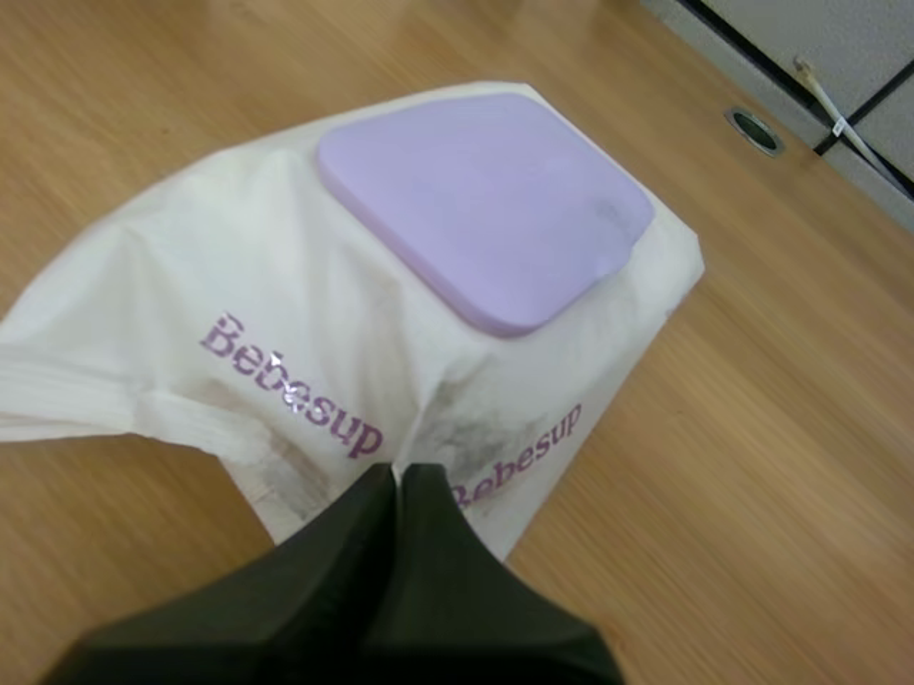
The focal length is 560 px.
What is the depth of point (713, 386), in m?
0.282
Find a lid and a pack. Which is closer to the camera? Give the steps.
Lid: at (479, 200), depth ≈ 15.2 cm
Pack: at (287, 300), depth ≈ 12.6 cm
Compare the depths: 12.6 < 15.2
Closer to the camera: pack
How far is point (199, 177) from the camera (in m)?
0.128
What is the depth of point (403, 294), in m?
0.127
